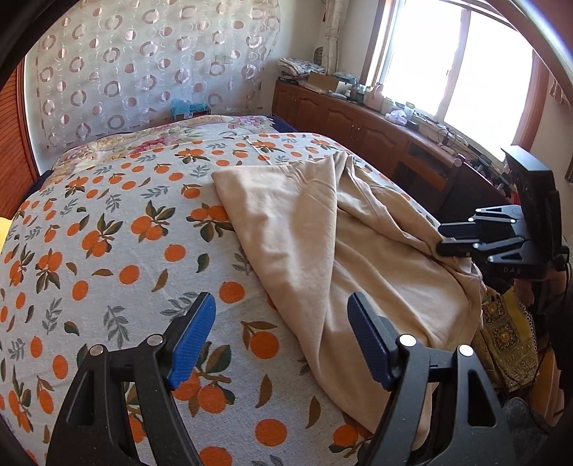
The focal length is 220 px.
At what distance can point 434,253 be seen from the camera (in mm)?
215

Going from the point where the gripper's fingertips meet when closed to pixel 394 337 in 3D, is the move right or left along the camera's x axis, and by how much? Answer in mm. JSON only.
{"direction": "right", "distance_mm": 45}

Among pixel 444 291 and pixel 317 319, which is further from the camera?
pixel 444 291

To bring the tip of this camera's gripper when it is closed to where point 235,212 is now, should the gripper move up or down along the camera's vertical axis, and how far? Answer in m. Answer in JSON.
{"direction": "up", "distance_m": 0.064}

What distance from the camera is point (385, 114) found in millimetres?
1190

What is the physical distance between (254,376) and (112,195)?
25.6 cm

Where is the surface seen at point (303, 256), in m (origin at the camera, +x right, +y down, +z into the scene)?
(0.019, 0.013, 0.183)

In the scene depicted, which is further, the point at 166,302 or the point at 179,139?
the point at 179,139

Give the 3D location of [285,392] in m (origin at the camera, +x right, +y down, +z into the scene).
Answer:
(0.003, 0.099, 0.121)

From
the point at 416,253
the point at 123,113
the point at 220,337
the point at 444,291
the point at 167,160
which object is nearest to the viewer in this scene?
the point at 220,337

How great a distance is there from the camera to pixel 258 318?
0.512 feet

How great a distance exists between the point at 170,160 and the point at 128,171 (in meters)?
0.068

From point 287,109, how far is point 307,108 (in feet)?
0.885

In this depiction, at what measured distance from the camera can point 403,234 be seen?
0.223 meters

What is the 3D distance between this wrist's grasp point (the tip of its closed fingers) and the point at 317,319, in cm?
3.4

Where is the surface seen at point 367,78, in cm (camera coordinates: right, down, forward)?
(72.7, -138.0, 139.4)

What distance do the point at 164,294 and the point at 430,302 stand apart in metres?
0.238

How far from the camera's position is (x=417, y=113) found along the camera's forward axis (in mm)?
1214

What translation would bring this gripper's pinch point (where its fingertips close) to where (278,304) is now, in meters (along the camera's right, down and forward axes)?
(-0.002, 0.011, 0.029)

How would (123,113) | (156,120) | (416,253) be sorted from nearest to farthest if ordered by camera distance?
(416,253)
(123,113)
(156,120)

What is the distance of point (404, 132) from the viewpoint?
41.24 inches

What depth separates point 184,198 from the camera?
23.3 centimetres

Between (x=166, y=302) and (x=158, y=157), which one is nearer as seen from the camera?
(x=166, y=302)

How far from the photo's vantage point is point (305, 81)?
1547 mm

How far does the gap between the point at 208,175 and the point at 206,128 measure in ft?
3.295

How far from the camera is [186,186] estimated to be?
247 mm

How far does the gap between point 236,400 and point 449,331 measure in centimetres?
18.9
